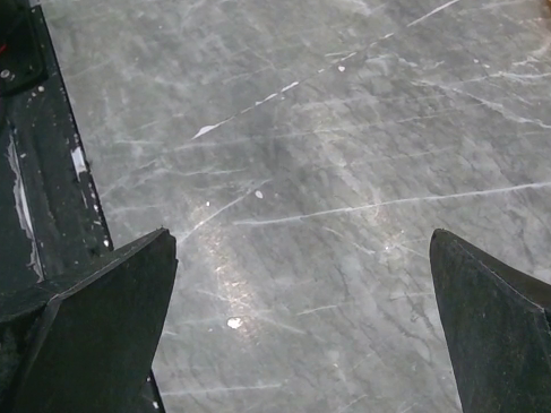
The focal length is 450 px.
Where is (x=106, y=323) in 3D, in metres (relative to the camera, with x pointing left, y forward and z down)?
(0.038, 0.107, 0.027)

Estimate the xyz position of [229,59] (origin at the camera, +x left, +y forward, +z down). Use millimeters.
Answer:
(46, 444, -147)

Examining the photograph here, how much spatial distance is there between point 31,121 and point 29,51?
0.290ft

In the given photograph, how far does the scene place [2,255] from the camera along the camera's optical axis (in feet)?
1.383

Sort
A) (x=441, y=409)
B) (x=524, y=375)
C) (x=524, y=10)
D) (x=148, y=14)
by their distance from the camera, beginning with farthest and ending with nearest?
(x=148, y=14), (x=524, y=10), (x=441, y=409), (x=524, y=375)

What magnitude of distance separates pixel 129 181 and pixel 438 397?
314 millimetres

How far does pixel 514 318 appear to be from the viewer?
3.23 inches

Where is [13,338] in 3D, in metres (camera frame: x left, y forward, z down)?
(0.042, 0.077, 0.021)

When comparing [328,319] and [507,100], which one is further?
[507,100]

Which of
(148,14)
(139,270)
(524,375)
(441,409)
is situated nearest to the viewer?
(524,375)

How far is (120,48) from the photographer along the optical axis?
485mm

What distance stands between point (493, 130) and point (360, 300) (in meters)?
0.179

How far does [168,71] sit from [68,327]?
0.405 m

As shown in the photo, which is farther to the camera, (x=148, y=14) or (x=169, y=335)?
(x=148, y=14)

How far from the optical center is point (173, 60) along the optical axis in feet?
1.510

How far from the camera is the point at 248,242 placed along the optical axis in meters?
0.372

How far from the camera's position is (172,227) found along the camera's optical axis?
0.394 meters

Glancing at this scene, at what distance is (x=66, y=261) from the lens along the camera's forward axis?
40.5 cm

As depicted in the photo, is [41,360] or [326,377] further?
[326,377]

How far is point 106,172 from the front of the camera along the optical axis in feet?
1.415

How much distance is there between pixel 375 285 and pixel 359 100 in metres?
0.166

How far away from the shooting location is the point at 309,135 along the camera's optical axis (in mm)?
392

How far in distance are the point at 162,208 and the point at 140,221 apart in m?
0.022
